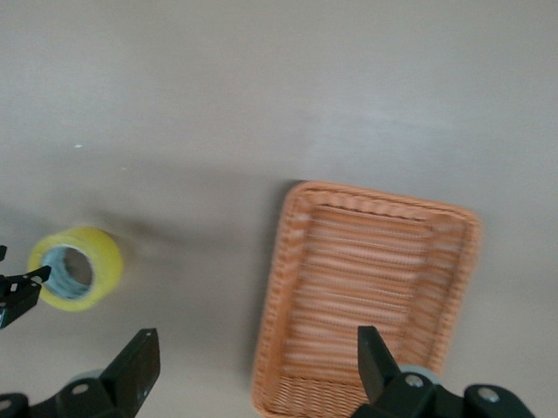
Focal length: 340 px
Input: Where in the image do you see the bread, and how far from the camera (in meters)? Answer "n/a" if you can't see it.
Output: n/a
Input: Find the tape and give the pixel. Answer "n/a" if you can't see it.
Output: (106, 253)
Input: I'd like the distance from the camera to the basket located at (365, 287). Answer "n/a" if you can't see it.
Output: In this image, the depth of the basket located at (365, 287) is roughly 0.485 meters.
